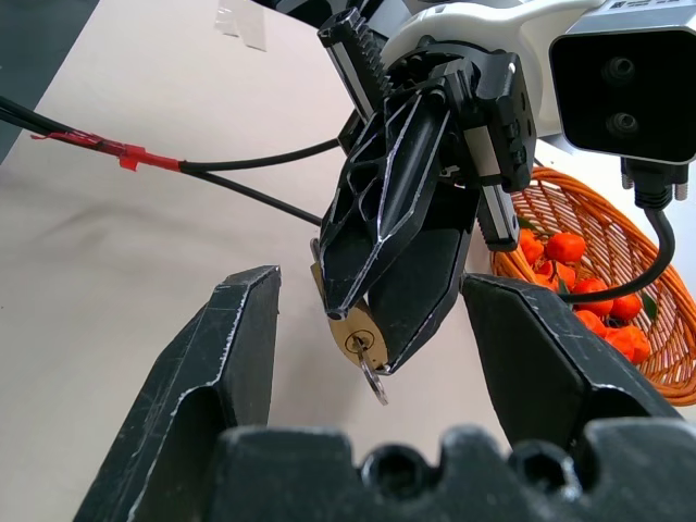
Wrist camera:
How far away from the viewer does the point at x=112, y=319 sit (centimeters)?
24.5 centimeters
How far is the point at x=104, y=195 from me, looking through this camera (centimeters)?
28.9 centimeters
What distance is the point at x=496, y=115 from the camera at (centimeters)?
12.1 centimeters
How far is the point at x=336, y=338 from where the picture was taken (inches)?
3.9 inches
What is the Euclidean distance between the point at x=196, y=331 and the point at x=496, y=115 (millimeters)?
100 millimeters
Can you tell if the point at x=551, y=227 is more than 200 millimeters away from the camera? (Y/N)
Y
